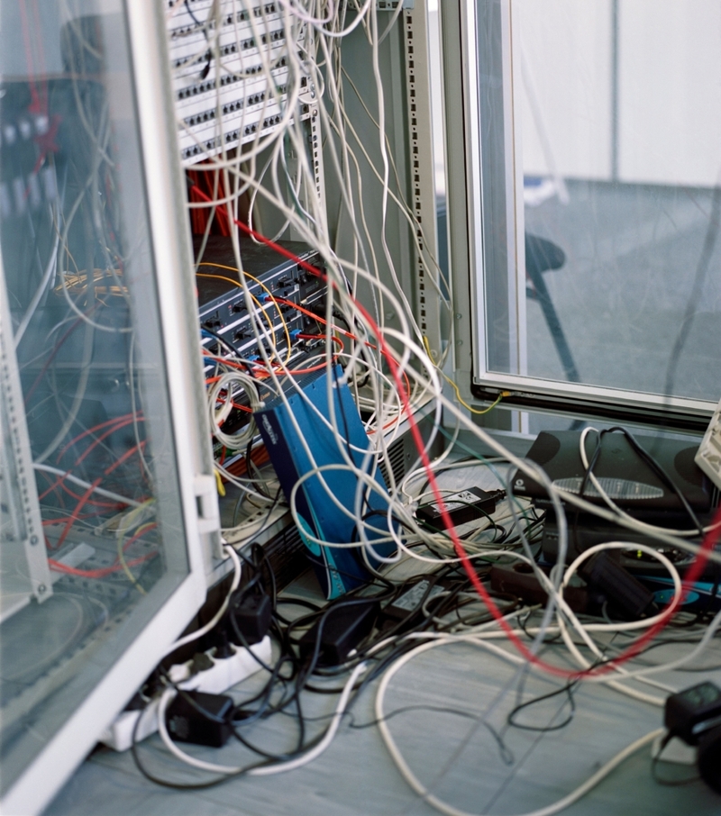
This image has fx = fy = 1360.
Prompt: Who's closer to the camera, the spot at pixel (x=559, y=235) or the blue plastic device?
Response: blue plastic device

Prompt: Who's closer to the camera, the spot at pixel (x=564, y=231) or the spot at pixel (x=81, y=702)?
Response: spot at pixel (x=81, y=702)

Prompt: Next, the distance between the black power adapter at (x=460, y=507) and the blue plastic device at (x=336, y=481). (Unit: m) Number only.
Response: 0.20

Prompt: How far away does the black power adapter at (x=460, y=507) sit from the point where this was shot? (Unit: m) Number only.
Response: 1.82

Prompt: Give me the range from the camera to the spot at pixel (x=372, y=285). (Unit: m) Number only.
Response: 2.00

